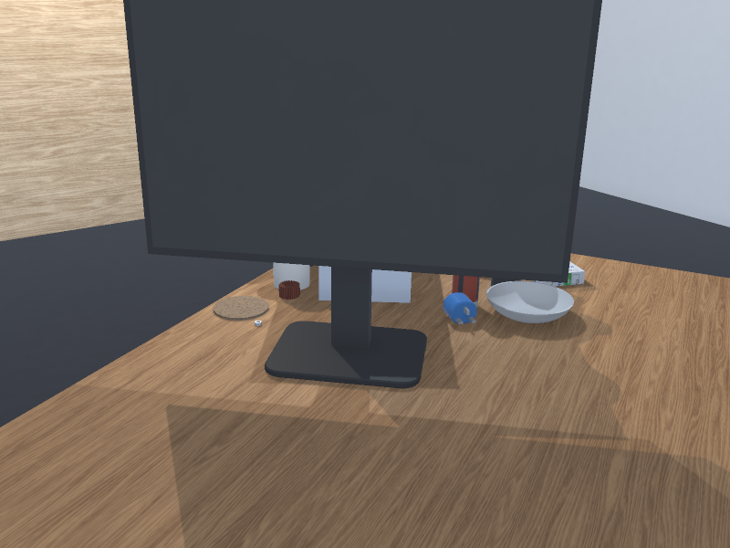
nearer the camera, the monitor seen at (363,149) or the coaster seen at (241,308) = monitor
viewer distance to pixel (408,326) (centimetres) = 117
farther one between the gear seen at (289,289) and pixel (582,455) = gear seen at (289,289)
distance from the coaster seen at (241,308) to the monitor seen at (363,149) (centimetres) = 40
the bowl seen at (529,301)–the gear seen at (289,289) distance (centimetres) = 41
